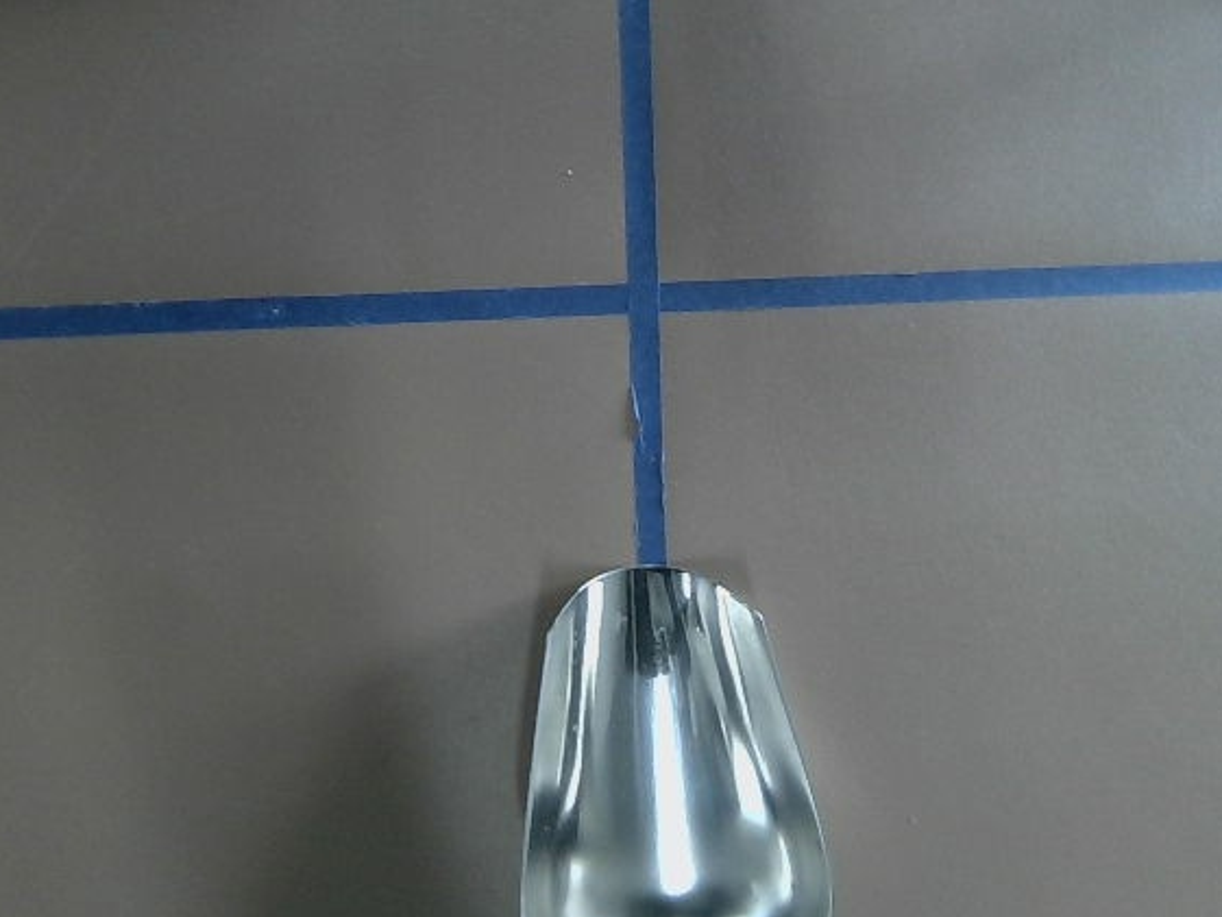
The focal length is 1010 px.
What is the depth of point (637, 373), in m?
0.33
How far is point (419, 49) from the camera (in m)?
0.32
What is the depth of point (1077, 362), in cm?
34.5
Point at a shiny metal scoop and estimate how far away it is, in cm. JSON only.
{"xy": [674, 830], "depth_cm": 32.2}
